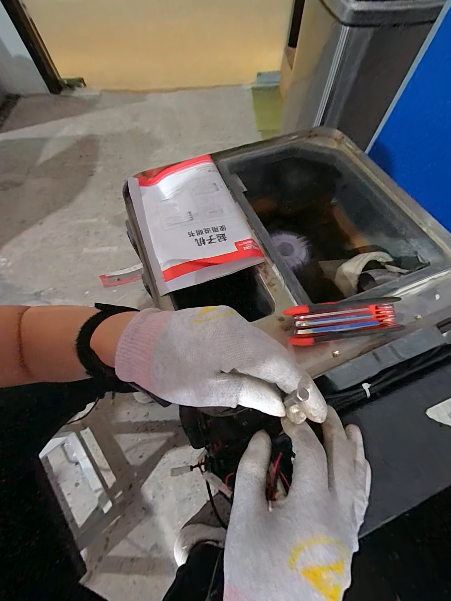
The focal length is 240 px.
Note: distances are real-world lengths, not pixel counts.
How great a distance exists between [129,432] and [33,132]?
5.690 feet

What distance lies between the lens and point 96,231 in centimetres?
111.0

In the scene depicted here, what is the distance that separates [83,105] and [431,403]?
234.4 cm

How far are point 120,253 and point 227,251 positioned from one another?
88.9cm

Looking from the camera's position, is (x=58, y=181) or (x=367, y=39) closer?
(x=367, y=39)

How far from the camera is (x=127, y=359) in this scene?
159 millimetres

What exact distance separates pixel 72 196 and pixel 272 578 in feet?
5.006

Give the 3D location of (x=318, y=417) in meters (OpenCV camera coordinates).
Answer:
(0.057, 0.071, 0.145)

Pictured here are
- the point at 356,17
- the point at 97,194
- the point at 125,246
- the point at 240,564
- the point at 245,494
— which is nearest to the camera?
the point at 240,564

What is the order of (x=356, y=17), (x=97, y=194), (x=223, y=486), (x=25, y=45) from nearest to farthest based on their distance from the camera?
(x=223, y=486) → (x=356, y=17) → (x=97, y=194) → (x=25, y=45)

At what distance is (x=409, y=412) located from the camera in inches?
8.96

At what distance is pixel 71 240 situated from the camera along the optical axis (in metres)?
1.090

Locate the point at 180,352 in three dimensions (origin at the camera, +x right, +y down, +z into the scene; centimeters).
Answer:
(-2.8, 3.3, 14.8)

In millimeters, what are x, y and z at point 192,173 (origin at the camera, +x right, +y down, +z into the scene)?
(-49, -188, 353)

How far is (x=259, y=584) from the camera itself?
138 millimetres

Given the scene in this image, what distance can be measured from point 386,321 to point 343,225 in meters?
0.299

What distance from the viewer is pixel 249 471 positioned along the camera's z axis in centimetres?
18.4

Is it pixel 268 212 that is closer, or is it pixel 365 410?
pixel 365 410

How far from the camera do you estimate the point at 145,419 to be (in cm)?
77.2

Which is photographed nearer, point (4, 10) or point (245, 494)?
point (245, 494)

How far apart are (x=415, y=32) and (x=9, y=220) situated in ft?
5.437

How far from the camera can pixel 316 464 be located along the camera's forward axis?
6.59 inches

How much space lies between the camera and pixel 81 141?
1379mm
